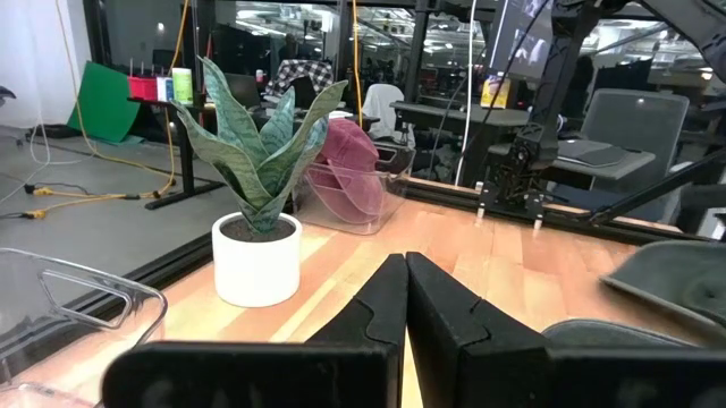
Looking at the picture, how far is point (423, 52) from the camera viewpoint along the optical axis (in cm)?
127.4

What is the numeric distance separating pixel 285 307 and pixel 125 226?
247.4 cm

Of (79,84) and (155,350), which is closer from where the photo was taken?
(155,350)

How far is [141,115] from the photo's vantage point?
3.899m

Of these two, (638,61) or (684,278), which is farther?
(638,61)

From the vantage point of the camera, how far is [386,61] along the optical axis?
13.209 feet

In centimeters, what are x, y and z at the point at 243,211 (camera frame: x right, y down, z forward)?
(-12.9, 0.4, 38.4)

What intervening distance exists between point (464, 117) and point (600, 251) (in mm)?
627

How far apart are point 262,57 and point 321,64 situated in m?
1.582

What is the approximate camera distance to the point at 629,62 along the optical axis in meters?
3.162

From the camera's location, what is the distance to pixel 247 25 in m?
3.862

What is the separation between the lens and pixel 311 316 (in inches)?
15.25

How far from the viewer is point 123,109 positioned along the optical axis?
368.9 centimetres

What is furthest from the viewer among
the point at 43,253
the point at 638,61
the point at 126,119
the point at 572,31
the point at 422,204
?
the point at 126,119

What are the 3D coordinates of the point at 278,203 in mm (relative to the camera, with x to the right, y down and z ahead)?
(-90, -5, 378)

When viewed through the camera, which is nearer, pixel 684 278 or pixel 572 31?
pixel 684 278

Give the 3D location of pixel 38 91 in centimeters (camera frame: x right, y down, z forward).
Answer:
(-333.0, -118.4, 368.5)

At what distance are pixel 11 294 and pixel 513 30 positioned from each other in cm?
122.1

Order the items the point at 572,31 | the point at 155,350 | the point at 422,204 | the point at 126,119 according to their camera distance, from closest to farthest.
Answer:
the point at 155,350 → the point at 572,31 → the point at 422,204 → the point at 126,119

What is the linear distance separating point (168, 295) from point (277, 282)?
4.74 inches

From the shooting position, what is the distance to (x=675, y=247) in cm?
50.0

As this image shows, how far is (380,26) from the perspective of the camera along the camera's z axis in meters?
3.986

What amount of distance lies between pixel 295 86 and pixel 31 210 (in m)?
1.963
